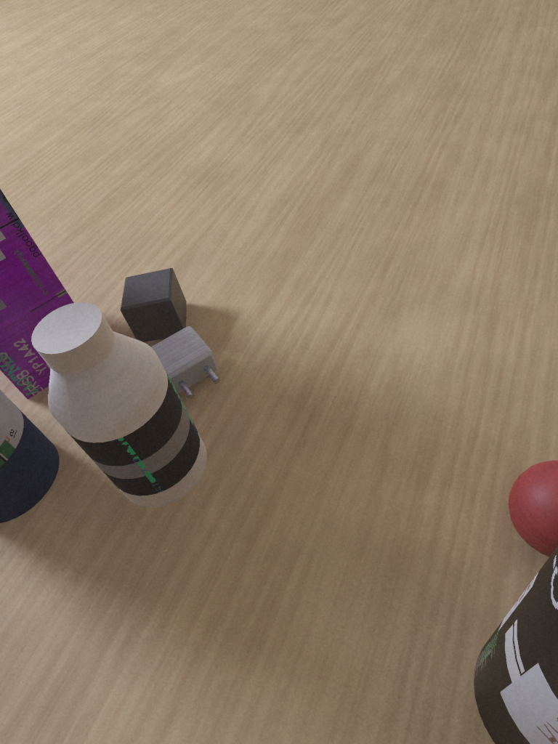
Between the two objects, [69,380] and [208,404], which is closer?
[69,380]

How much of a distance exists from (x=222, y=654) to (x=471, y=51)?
2.298 feet

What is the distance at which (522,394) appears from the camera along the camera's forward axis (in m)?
0.28

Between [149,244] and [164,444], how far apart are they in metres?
0.26

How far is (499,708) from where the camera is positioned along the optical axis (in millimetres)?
157

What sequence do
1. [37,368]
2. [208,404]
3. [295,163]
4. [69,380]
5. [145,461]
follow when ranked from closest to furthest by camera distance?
[69,380], [145,461], [208,404], [37,368], [295,163]

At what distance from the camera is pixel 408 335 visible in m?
0.32

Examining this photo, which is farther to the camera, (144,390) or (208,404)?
(208,404)

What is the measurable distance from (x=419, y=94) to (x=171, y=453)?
51.3 centimetres

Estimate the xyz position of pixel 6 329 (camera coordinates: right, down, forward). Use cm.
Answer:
(-17.1, -2.7, 30.6)

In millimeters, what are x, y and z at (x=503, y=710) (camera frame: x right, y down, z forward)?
(71, 106, 153)

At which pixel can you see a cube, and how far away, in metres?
(154, 305), 0.334 metres

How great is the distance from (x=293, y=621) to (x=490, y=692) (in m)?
0.09

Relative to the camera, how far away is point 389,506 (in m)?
0.25

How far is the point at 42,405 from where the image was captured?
1.105 ft

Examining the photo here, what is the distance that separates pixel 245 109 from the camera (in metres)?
0.60

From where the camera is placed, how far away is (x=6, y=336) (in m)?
0.31

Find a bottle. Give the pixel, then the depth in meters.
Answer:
[119, 406], 0.211 meters

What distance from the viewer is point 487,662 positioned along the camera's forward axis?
16.8 centimetres
